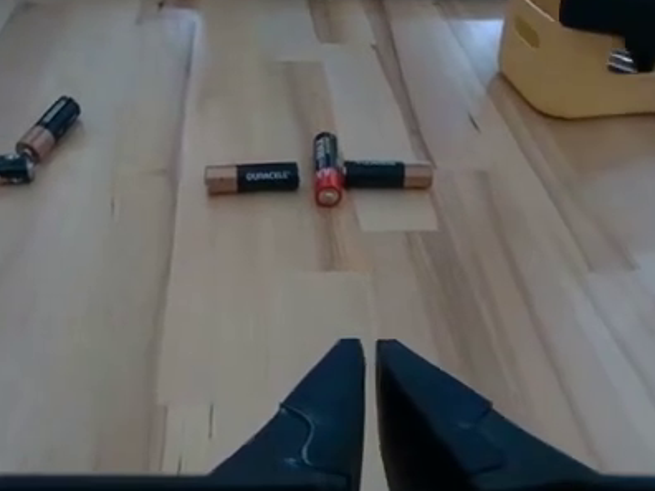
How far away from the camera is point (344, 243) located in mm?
265

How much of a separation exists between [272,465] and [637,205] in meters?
0.313

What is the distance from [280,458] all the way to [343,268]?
0.640ft

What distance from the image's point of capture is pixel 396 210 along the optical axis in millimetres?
286

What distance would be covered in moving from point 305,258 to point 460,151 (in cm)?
13.5

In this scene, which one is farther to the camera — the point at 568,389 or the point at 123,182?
the point at 123,182

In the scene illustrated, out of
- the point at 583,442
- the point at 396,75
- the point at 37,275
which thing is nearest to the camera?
the point at 583,442

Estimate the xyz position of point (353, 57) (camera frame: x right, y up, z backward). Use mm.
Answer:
(19, 139, -405)

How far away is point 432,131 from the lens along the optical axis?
0.344 m

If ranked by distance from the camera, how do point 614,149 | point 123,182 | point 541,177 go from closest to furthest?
point 123,182, point 541,177, point 614,149

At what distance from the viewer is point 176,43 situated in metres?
0.395

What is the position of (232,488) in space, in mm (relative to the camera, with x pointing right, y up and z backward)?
(-6, -16, -34)

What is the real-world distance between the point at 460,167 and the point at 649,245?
107 mm

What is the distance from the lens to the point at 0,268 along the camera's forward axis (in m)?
0.234

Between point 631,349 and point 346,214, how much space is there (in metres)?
0.145

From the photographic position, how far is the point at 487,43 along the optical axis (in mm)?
441

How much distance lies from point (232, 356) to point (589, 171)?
245 mm

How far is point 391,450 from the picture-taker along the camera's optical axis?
0.278 ft

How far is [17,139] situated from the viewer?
0.982ft

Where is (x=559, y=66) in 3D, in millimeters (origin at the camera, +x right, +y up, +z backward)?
(145, 111, -343)

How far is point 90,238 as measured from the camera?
0.827ft

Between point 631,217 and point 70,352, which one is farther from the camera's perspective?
point 631,217

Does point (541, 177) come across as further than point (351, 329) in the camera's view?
Yes
